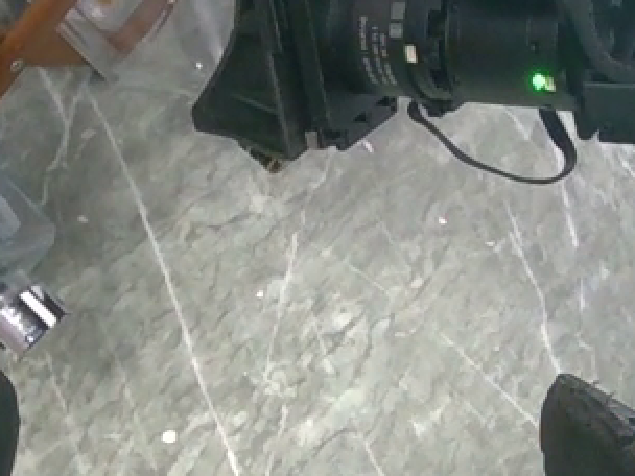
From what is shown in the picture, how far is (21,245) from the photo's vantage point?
403 millimetres

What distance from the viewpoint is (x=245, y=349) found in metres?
0.506

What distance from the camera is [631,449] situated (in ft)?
0.347

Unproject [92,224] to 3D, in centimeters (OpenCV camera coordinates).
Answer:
(-12.6, -0.7, 50.8)

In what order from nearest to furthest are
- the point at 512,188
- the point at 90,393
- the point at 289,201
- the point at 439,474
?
the point at 90,393 < the point at 439,474 < the point at 289,201 < the point at 512,188

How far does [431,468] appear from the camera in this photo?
512mm

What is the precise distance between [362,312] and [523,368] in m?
0.109

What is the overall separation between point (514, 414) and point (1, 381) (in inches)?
17.46

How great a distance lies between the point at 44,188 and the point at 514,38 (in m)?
0.295

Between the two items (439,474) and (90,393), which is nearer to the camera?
(90,393)

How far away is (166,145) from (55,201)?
75 mm

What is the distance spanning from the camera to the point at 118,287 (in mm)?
498

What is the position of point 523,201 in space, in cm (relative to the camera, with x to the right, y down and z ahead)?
(13.8, -2.4, 60.7)

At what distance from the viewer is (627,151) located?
2.145ft

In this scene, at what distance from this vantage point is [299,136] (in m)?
0.417

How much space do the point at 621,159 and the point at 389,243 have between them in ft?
0.663

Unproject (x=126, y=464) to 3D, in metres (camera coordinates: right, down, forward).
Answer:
(-0.099, 0.118, 0.462)

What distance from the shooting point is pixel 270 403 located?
1.634ft

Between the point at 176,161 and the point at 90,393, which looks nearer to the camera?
the point at 90,393

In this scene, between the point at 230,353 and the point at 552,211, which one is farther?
the point at 552,211

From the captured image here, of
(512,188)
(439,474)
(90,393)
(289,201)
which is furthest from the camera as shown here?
(512,188)

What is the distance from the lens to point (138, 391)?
47.9cm

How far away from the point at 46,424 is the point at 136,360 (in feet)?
0.190
